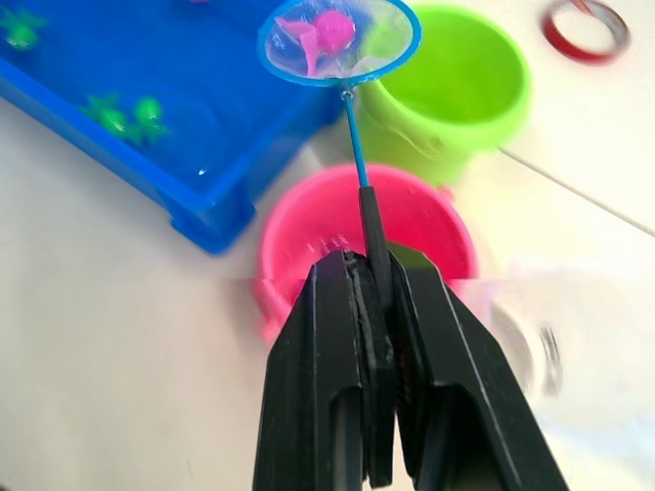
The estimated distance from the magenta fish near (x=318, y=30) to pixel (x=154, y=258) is 16.8 centimetres.
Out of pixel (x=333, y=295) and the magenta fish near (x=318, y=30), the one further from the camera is the magenta fish near (x=318, y=30).
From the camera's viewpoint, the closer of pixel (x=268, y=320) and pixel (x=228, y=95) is pixel (x=268, y=320).
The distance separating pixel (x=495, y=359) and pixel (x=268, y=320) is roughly 20.0 centimetres.
